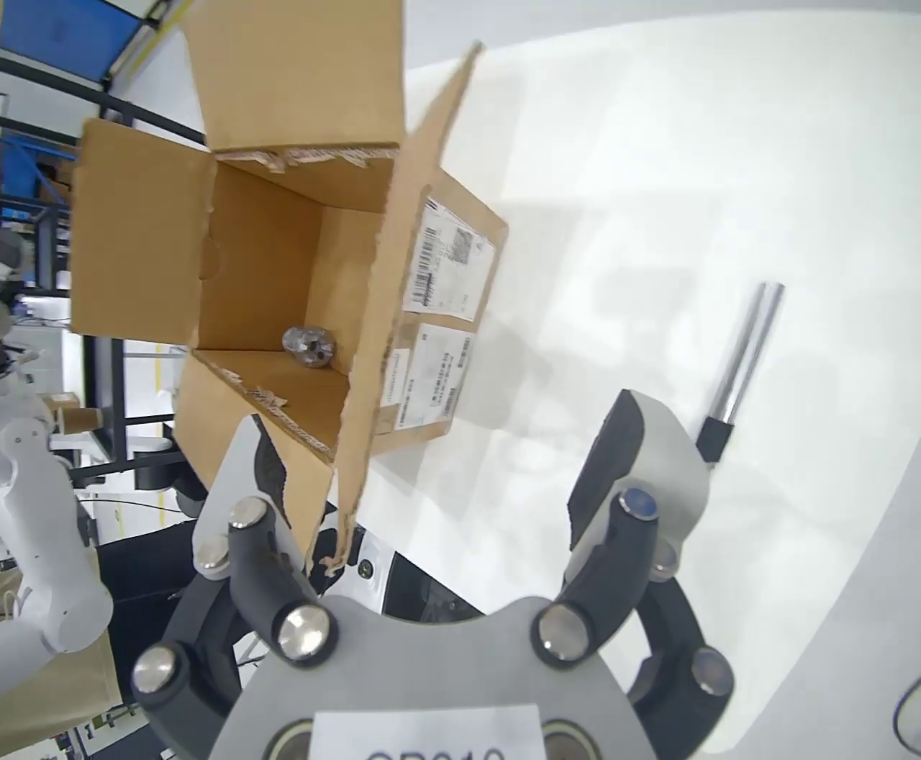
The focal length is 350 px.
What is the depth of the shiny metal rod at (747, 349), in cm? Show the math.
Physical size ~ 10.9 cm
Opposite edges: (720, 420), (774, 283)
Apparent size = sqrt((774 - 720)**2 + (420 - 283)**2) = 147 px
Depth = focal length * physical size / apparent size = 350 * 10.9 / 147 = 26.0 cm
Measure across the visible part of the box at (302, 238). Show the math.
Physical size ~ 42.5 cm
Opposite edges: (140, 132), (470, 349)
Apparent size = sqrt((470 - 140)**2 + (349 - 132)**2) = 395 px
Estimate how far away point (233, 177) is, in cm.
40.5
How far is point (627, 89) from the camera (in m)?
0.285
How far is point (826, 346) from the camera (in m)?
0.226
